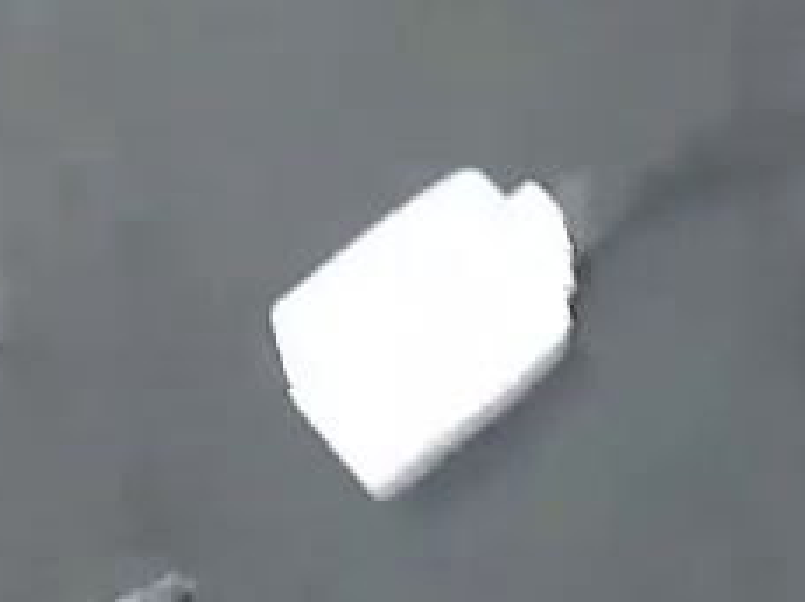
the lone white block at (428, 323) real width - 42 mm
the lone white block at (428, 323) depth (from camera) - 290 mm
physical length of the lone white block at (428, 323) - 61 mm
